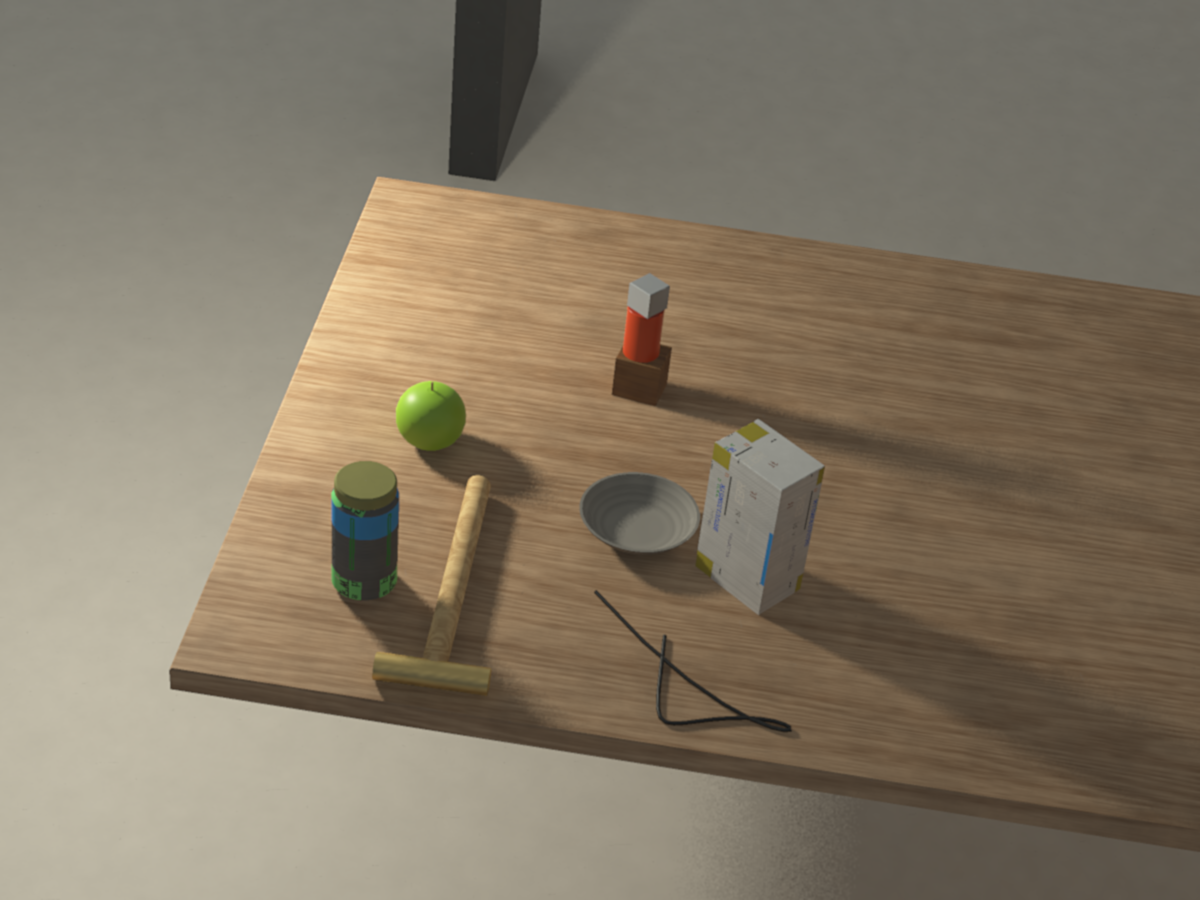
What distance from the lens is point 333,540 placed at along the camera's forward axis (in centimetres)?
196.5

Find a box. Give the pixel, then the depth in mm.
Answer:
(758, 515), 1968 mm

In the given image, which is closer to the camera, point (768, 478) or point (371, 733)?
point (768, 478)

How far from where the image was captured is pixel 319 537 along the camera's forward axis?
206.5 cm

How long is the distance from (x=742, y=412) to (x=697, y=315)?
0.19 meters

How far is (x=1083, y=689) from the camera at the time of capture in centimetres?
198.9

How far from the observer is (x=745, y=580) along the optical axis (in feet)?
6.64

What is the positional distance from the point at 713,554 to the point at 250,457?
4.821 ft

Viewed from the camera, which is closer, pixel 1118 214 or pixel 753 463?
pixel 753 463

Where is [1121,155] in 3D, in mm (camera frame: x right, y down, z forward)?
(1136, -641, 4372)

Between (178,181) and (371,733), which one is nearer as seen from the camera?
(371,733)

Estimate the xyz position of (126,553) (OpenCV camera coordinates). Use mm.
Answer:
(-739, 162, 3134)

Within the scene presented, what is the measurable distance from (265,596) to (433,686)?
210 mm

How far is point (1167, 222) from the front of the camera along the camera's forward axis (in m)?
4.17

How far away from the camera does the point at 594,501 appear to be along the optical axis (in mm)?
2124

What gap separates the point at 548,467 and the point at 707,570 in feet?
0.75

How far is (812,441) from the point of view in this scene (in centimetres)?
225.9

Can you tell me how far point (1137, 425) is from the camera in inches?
91.90
